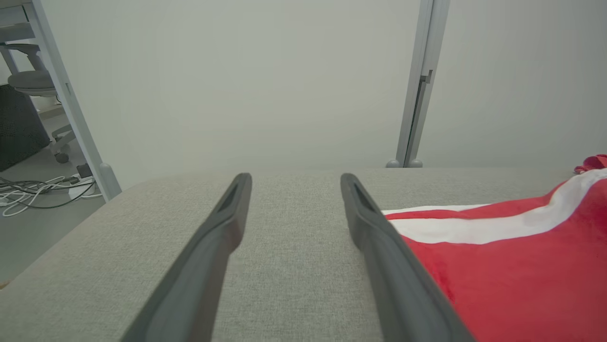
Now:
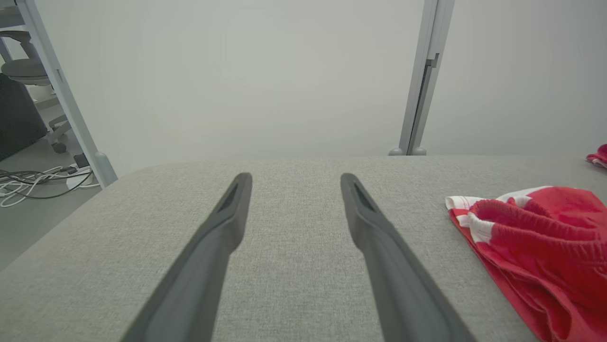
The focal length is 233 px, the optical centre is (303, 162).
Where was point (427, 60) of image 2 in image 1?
[422, 75]
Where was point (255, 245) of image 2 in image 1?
[259, 253]
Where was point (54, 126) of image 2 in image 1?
[57, 136]
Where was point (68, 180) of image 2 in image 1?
[70, 190]
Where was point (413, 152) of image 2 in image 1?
[410, 164]
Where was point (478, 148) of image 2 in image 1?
[472, 160]
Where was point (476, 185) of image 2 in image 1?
[467, 197]
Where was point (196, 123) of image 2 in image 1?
[199, 135]
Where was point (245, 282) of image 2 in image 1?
[250, 287]
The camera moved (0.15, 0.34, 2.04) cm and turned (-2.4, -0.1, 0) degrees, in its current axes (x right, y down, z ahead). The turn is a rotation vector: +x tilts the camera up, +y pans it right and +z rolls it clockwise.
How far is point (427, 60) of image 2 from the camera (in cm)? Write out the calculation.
Match in image 1: (422, 75)
Lens distortion: small
With the camera's turn undone = (422, 75) rotated by (2.4, 0.1, 0) degrees = (425, 64)
Disparity in y = 64 − 60 = 4 px, too small to triangulate
Estimated depth ≈ 60.3 cm
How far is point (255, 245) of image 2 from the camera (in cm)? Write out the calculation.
Match in image 1: (259, 253)
Lens distortion: small
With the camera's turn undone = (259, 253) rotated by (2.4, 0.1, 0) degrees = (260, 242)
Disparity in x = 260 − 255 = 5 px, too small to triangulate
Estimated depth ≈ 24.4 cm
